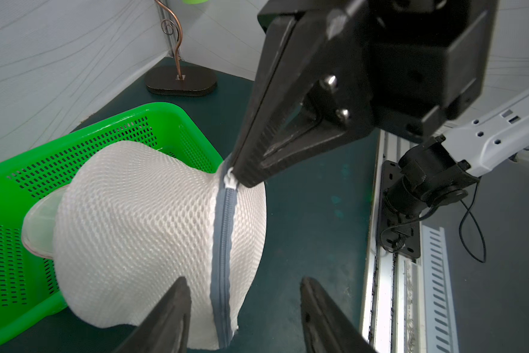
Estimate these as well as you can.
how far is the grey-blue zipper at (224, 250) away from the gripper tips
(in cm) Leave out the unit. 1.9
